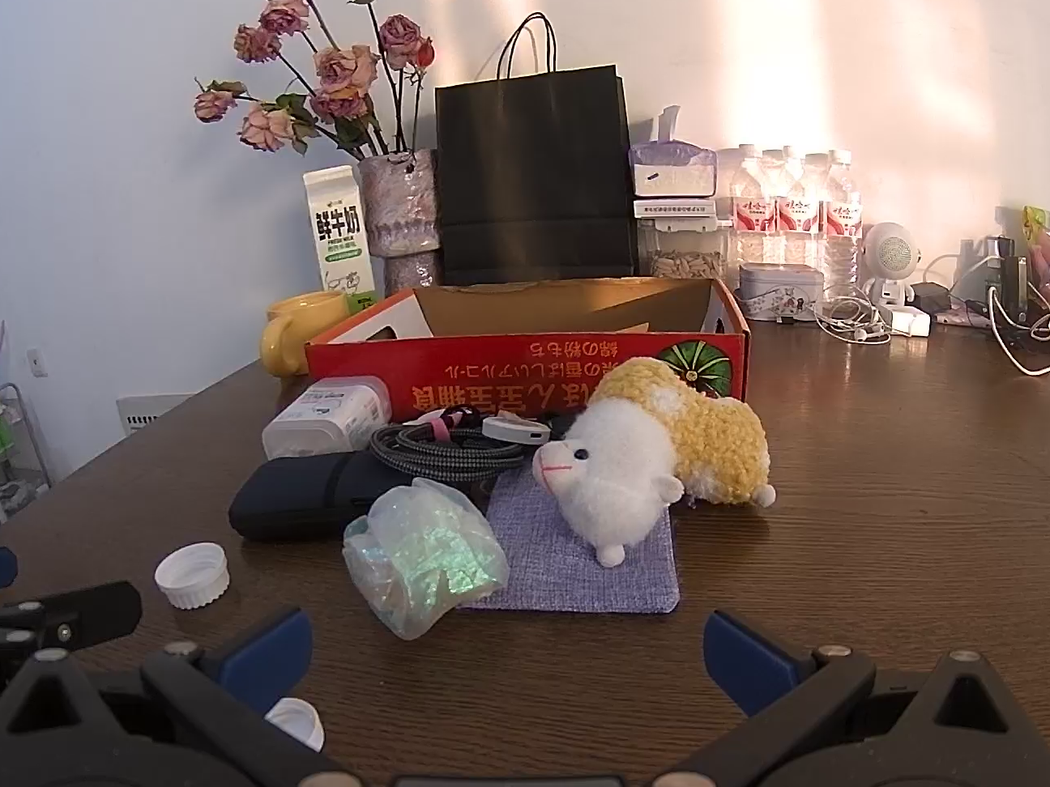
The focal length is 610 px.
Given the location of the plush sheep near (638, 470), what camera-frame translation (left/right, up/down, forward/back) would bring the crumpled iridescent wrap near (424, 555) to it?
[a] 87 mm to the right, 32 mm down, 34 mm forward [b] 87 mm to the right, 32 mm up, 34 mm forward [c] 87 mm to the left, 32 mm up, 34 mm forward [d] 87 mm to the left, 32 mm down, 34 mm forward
b
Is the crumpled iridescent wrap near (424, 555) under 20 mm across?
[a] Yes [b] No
b
